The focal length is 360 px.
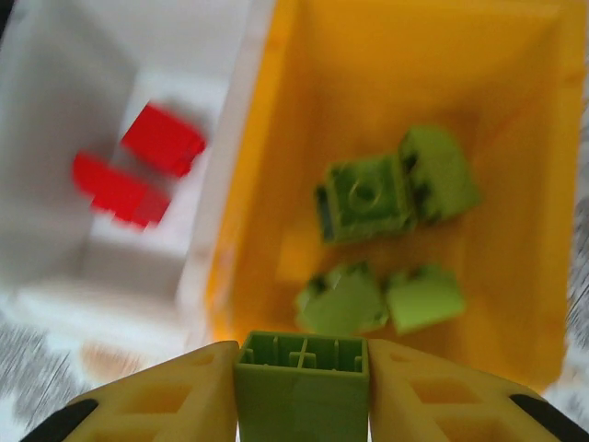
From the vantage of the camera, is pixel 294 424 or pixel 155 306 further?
pixel 155 306

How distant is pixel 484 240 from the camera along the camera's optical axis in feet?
0.551

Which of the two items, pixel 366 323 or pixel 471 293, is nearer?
pixel 366 323

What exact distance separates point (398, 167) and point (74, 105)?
0.172 metres

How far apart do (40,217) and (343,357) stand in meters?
0.177

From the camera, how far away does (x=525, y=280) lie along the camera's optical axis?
12.4 cm

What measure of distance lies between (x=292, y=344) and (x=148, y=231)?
0.159m

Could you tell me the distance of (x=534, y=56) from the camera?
14.0 cm

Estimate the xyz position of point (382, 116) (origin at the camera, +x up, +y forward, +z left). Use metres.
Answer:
(0.060, 0.207, -0.049)

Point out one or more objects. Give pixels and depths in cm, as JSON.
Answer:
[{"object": "white bin", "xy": [55, 110], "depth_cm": 18.1}, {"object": "light green brick", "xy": [303, 381], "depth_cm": 7.7}, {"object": "orange-yellow bin", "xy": [277, 110], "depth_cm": 14.4}]

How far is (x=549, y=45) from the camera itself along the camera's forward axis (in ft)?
0.436

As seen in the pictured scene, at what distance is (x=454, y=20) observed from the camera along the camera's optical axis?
14.3cm

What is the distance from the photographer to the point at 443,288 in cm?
16.2

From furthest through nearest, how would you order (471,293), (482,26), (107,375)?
1. (107,375)
2. (471,293)
3. (482,26)

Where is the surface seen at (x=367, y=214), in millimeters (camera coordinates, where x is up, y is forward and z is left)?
(3, 162, -32)

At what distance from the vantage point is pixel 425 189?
17.4 centimetres

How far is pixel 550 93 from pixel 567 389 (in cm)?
14.7

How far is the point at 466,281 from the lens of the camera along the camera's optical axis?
18.1 centimetres
